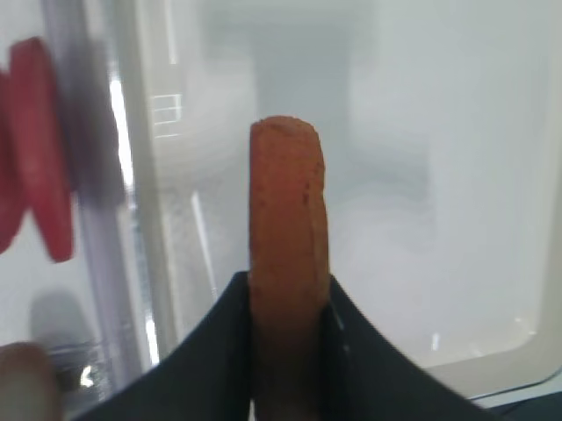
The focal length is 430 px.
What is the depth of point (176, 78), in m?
0.211
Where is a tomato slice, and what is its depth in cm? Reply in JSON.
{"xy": [33, 120], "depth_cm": 14.8}
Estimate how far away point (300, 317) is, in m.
0.094
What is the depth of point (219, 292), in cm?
24.2
